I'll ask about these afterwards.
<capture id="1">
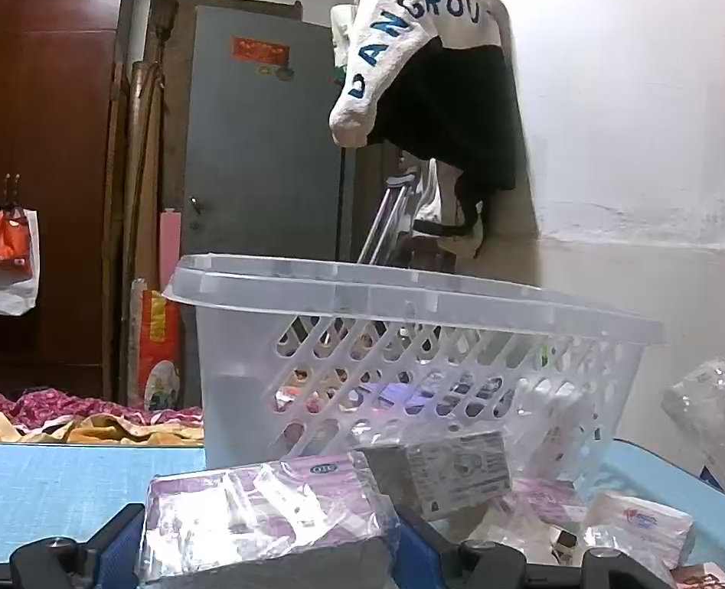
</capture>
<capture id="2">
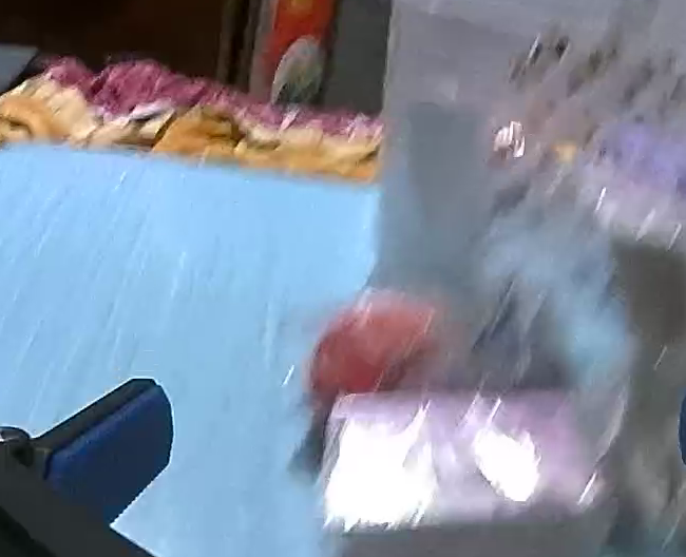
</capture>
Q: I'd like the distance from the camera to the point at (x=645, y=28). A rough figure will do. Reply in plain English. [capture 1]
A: The distance from the camera to the point at (x=645, y=28) is 0.9 m.
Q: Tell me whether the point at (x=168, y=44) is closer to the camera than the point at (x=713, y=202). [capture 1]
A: Nope
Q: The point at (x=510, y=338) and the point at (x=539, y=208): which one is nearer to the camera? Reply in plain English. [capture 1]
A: Of the point at (x=510, y=338) and the point at (x=539, y=208), the camera is closer to the point at (x=510, y=338).
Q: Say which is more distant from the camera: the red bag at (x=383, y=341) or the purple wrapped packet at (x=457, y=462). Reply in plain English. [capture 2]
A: As for the red bag at (x=383, y=341) and the purple wrapped packet at (x=457, y=462), the farther away is the red bag.
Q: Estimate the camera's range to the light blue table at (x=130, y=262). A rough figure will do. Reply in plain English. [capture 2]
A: The estimated depth of the light blue table at (x=130, y=262) from the camera is 0.3 m.
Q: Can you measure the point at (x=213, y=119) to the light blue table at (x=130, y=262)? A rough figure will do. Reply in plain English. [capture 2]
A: The distance from the point at (x=213, y=119) to the light blue table at (x=130, y=262) is 0.9 m.
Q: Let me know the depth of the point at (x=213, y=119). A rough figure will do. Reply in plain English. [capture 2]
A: Measured from the camera, the point at (x=213, y=119) is 1.1 m away.
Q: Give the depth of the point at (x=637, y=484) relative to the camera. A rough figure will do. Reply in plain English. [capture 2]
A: The estimated depth of the point at (x=637, y=484) from the camera is 0.2 m.
